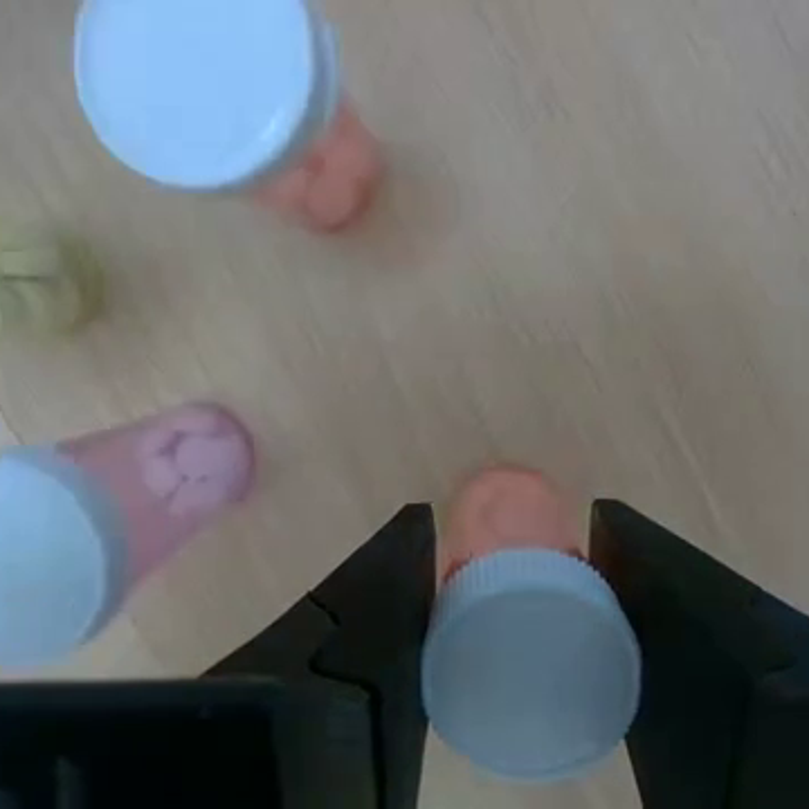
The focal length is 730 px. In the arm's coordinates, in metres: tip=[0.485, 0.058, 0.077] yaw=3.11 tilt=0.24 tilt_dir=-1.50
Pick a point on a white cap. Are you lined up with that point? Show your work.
White cap: pixel (531, 648)
Where the gripper would land: (508, 538)
Gap right in the image ≈ 0.001 m
Gap up in the image ≈ -0.001 m
Image right, in the arm's axes = (cos(yaw), sin(yaw)) = (cos(3.11), sin(3.11)) = (-1.000, 0.032)
Image up, in the arm's axes = (-sin(yaw), cos(yaw)) = (-0.032, -1.000)
Move = gap right × image right + gap up × image up = 0.001 × (-1.000, 0.032) + (-0.001) × (-0.032, -1.000) = (-0.001, 0.001) m
Target = tip + move = (0.485, 0.058) + (-0.001, 0.001) = (0.484, 0.059) m
Distance to move = √((-0.001)² + 0.001²) = 0.001 m
Lined up (within 0.02 m)? 0.001 < 0.02, so yes
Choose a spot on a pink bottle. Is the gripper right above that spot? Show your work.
Pink bottle: pixel (41, 529)
Where the gripper would land: (508, 538)
Gap right in the image ≈ -0.054 m
Gap up in the image ≈ 0.009 m
Image right, in the arm's axes = (cos(yaw), sin(yaw)) = (cos(3.11), sin(3.11)) = (-1.000, 0.032)
Image up, in the arm's axes = (-sin(yaw), cos(yaw)) = (-0.032, -1.000)
Move = gap right × image right + gap up × image up = -0.054 × (-1.000, 0.032) + 0.009 × (-0.032, -1.000) = (0.054, -0.011) m
Target = tip + move = (0.485, 0.058) + (0.054, -0.011) = (0.539, 0.047) m
Distance to move = √(0.054² + (-0.011)²) = 0.055 m
Lined up (within 0.02 m)? 0.055 ≥ 0.02, so no
